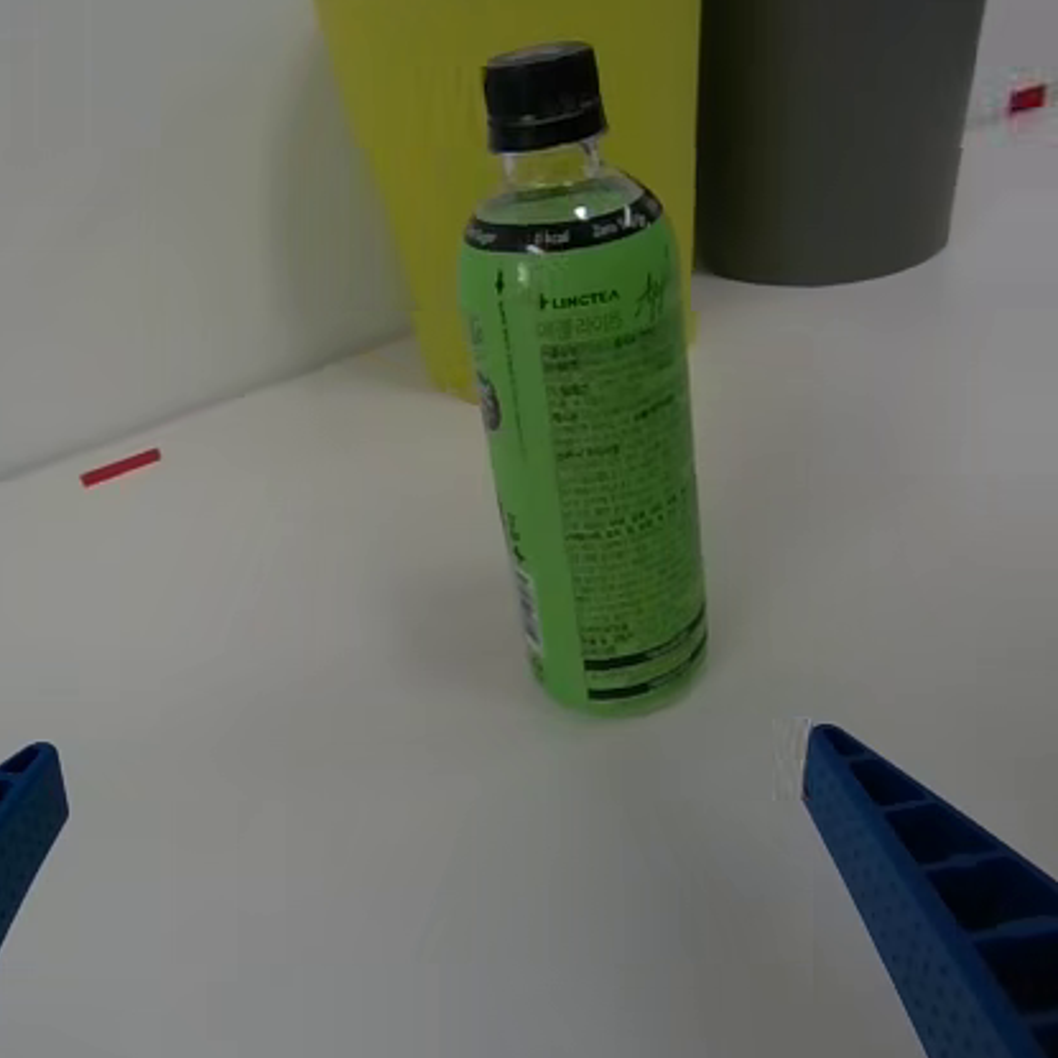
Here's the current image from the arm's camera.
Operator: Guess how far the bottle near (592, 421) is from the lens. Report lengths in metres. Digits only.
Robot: 0.277
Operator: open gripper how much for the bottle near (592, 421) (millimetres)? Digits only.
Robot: 60
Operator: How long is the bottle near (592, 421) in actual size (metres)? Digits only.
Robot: 0.203
